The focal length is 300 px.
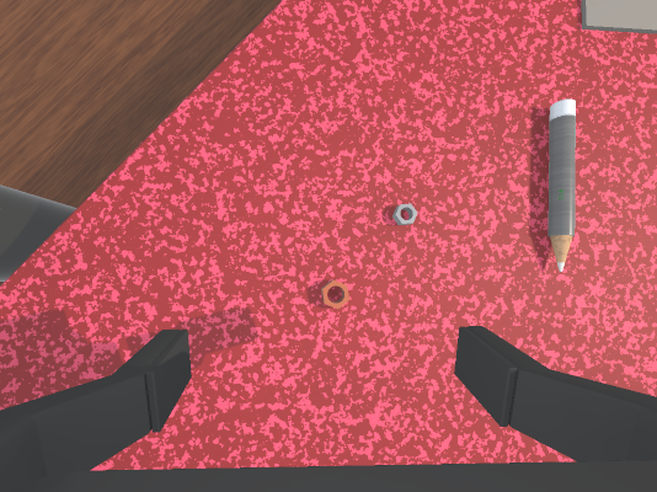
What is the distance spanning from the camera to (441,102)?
222mm

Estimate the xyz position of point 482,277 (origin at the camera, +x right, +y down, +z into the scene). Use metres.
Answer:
(0.103, 0.022, 0.215)

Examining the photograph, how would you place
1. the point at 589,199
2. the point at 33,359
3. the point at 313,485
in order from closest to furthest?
the point at 313,485 < the point at 33,359 < the point at 589,199

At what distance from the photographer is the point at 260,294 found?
19.3 centimetres

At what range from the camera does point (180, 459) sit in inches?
6.97

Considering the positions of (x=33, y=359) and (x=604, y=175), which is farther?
(x=604, y=175)

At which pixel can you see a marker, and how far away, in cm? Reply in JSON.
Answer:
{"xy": [561, 177], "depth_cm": 21.6}

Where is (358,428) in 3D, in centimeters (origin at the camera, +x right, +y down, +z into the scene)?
(1.8, 11.9, 19.4)

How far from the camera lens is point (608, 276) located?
22.7 centimetres

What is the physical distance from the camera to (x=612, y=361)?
22.2cm

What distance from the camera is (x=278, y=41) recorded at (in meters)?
0.210

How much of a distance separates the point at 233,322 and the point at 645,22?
1.183 feet

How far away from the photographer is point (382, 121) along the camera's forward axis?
21.5 centimetres

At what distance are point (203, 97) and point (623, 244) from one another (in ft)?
1.004

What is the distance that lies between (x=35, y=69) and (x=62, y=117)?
3.24 inches

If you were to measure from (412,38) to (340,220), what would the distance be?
0.139m

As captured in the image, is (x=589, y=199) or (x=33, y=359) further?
(x=589, y=199)

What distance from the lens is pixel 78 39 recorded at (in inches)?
15.02

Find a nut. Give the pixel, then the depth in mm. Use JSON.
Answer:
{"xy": [341, 300], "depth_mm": 193}
